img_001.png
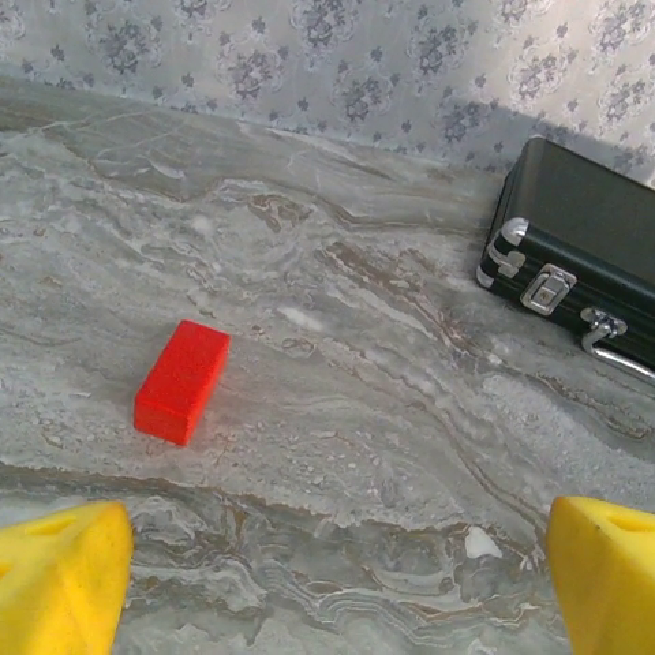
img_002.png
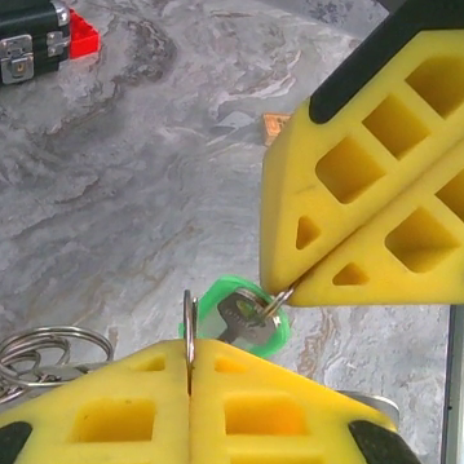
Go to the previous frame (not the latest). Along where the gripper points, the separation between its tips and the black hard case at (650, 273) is 31.4 centimetres.
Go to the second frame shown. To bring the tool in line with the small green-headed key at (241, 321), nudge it right.
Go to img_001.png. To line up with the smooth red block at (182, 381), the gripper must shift left.
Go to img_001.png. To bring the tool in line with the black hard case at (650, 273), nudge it right.
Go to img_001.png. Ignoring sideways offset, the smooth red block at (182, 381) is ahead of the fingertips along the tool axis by 16.6 centimetres.
